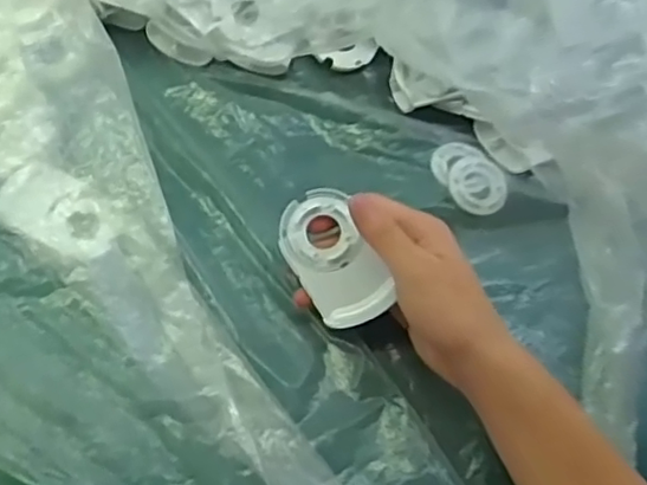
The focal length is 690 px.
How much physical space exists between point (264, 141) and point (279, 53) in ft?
0.230

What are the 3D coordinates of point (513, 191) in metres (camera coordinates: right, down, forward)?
(0.136, -0.040, 0.544)

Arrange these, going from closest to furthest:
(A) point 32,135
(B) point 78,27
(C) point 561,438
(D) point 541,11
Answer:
(C) point 561,438, (A) point 32,135, (B) point 78,27, (D) point 541,11

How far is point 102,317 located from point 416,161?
0.261 m

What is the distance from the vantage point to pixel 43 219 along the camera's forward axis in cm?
44.4

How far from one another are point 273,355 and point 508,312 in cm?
15.9

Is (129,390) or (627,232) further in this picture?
(627,232)

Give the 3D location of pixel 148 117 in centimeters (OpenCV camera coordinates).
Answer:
(-13.4, -9.5, 50.6)

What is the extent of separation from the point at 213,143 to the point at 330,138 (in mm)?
92

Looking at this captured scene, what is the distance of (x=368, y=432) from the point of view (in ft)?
1.418

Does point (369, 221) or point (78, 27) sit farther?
point (78, 27)

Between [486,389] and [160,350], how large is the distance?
188 mm

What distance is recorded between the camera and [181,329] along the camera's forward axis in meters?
0.430

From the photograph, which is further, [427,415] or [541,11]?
[541,11]

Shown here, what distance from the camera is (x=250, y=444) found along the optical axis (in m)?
0.393

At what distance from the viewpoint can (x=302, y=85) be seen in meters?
0.560

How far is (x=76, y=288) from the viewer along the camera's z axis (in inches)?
16.66

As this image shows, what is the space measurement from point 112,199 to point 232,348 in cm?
12.7

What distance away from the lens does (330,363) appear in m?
0.451

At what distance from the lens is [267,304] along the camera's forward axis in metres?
0.465

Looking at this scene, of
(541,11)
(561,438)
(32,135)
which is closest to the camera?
(561,438)

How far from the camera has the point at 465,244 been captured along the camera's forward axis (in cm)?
51.8

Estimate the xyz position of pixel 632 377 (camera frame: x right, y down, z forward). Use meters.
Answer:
(0.179, 0.079, 0.462)
